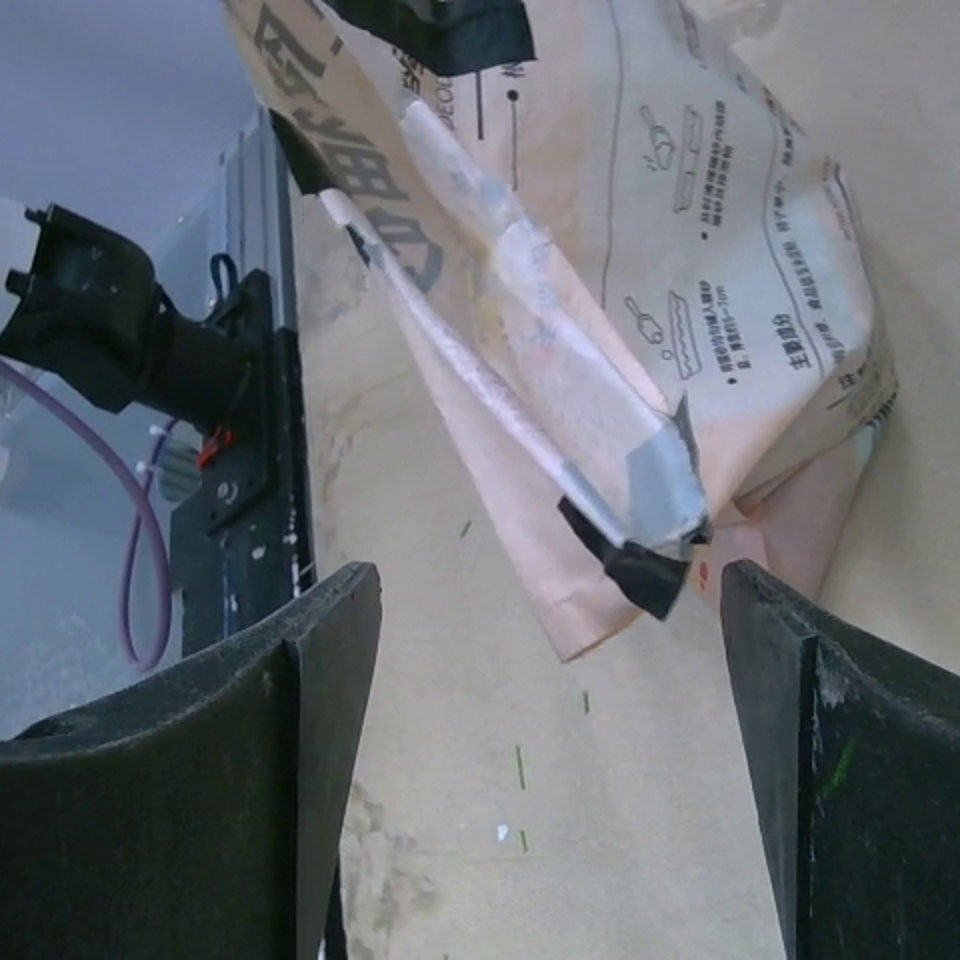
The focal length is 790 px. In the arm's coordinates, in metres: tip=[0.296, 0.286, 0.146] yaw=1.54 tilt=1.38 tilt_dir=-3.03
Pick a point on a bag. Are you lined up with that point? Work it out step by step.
Bag: at (607, 239)
Where the gripper would land, going straight down: (549, 573)
Offset right in the image ≈ 0.015 m
Offset up in the image ≈ 0.077 m
Image right, in the arm's axes = (cos(yaw), sin(yaw)) = (cos(1.54), sin(1.54)) = (0.031, 1.000)
Image up, in the arm's axes = (-sin(yaw), cos(yaw)) = (-1.000, 0.031)
Move = offset right · image right + offset up · image up = 0.015 · (0.031, 1.000) + 0.077 · (-1.000, 0.031) = (-0.077, 0.017) m
Target = tip + move = (0.296, 0.286) + (-0.077, 0.017) = (0.219, 0.303) m
Length of the move = √((-0.077)² + 0.017²) = 0.079 m
Lined up (within 0.02 m)? 0.079 ≥ 0.02, so no
